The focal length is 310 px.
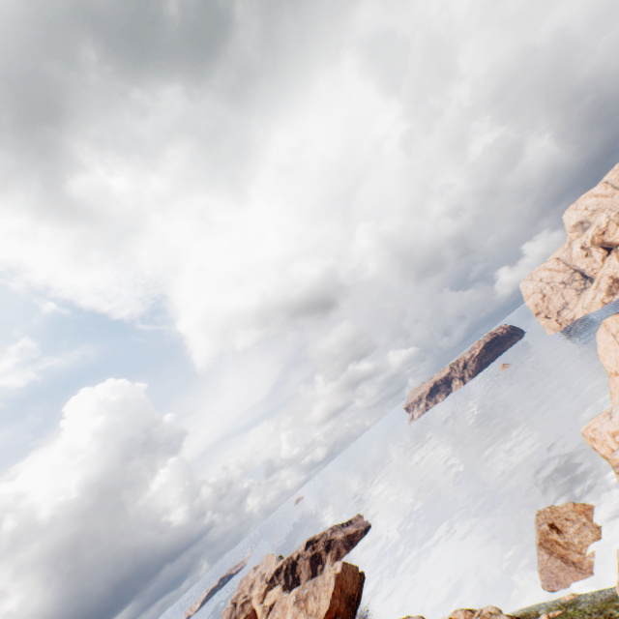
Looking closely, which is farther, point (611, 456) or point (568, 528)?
point (568, 528)

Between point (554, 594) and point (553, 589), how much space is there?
46 cm

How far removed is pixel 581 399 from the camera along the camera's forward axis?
72.9 m

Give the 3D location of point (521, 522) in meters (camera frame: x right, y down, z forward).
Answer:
(35.43, 35.59, 51.66)

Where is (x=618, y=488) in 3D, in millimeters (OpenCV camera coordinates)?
(43307, 25144, 43375)

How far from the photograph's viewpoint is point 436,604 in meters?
49.5

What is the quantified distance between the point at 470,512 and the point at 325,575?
3644 centimetres

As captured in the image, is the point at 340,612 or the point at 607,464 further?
the point at 340,612

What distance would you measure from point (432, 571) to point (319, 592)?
88.3 feet

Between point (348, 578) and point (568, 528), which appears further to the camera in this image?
point (348, 578)

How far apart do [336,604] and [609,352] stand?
6601cm

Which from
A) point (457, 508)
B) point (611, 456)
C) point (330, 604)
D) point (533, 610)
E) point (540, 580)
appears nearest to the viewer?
point (611, 456)

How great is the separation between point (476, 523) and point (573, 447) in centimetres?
2371

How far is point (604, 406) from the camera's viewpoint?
208 ft

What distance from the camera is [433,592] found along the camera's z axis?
52.6 m

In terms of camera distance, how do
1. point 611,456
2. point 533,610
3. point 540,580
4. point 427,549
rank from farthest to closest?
point 427,549 → point 540,580 → point 533,610 → point 611,456

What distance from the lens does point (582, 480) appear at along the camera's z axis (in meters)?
49.9

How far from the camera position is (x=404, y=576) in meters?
62.8

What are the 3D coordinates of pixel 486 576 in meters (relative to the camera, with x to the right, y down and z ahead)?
(26.93, 40.58, 46.97)

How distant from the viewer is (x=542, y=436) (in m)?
71.4

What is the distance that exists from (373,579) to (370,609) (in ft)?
32.2

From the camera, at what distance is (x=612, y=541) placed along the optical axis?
3741 centimetres

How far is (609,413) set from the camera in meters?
18.7
